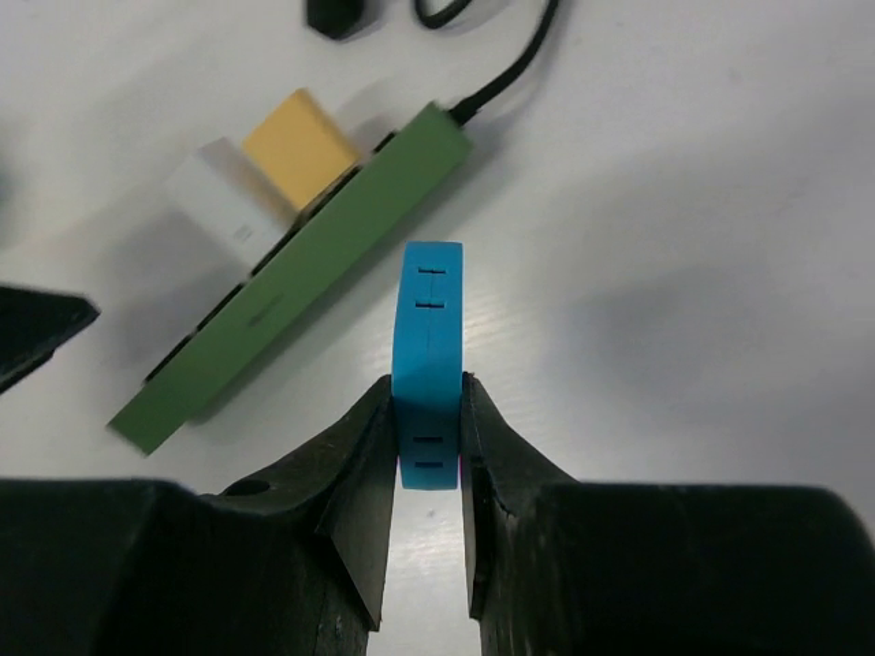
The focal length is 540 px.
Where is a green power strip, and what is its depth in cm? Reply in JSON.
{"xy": [429, 149], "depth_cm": 24.8}
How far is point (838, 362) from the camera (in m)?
0.227
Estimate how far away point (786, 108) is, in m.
0.236
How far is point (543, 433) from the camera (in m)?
0.265
